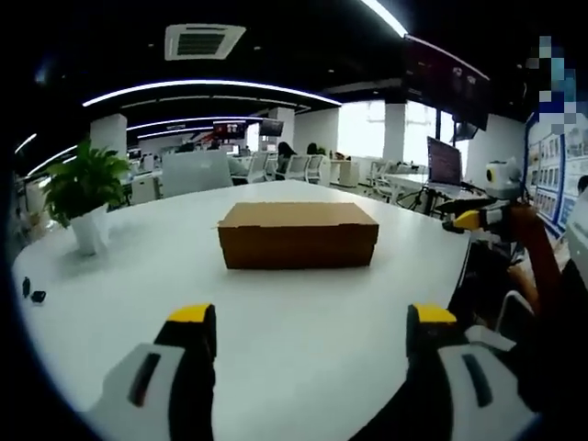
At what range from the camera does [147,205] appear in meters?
0.746

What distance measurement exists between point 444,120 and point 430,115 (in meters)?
0.403

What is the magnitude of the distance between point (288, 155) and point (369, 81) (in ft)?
8.957

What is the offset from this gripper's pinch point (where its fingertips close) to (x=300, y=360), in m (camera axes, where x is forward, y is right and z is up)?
(0.063, -0.005, -0.113)

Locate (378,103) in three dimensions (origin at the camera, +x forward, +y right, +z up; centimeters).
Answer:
(426.4, 191.3, 322.0)

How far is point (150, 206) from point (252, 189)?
0.581 m

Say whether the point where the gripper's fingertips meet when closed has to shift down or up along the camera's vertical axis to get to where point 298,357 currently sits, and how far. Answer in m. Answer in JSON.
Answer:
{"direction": "down", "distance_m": 0.111}

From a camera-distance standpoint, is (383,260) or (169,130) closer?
(383,260)

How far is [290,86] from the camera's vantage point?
382.3 cm

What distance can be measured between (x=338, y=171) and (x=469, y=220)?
5.032 m

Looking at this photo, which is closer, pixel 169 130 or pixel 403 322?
pixel 403 322

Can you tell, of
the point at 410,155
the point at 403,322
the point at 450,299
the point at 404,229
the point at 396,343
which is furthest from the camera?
the point at 410,155

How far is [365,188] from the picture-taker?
4.767 meters

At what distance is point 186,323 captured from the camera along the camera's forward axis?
0.078 m

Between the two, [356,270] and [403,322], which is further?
[356,270]

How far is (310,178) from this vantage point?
367.9cm

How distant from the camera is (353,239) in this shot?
1.165ft

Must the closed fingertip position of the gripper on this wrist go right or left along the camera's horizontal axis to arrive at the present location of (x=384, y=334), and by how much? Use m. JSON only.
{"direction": "right", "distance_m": 0.110}

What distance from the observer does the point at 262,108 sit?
5.658 metres

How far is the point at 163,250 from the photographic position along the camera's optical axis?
1.268ft

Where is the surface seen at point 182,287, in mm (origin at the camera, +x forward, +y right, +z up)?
(283, -226, -117)

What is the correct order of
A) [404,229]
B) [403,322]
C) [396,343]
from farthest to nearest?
1. [404,229]
2. [403,322]
3. [396,343]

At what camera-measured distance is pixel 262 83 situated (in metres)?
3.439

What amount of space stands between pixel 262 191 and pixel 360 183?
4.562 m

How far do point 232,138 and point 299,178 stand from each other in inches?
60.16

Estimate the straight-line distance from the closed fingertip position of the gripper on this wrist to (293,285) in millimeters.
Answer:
211

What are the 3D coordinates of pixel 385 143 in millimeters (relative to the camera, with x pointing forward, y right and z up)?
(4434, 2022, 2038)
